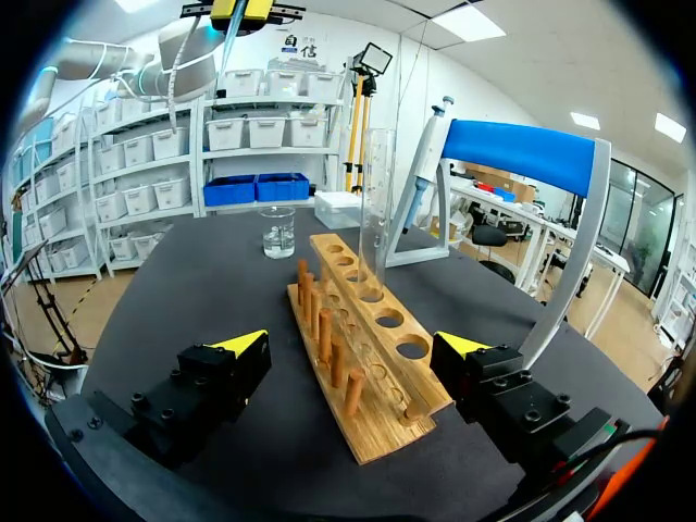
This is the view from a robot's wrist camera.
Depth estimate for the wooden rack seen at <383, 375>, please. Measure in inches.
7.4 inches

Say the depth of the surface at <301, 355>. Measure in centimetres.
21.9 centimetres

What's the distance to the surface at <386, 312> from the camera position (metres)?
0.170 metres

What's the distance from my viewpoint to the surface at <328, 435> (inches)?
5.5 inches

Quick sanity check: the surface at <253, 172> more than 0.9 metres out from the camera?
yep

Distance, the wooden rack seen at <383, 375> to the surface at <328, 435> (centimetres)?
7.5 centimetres

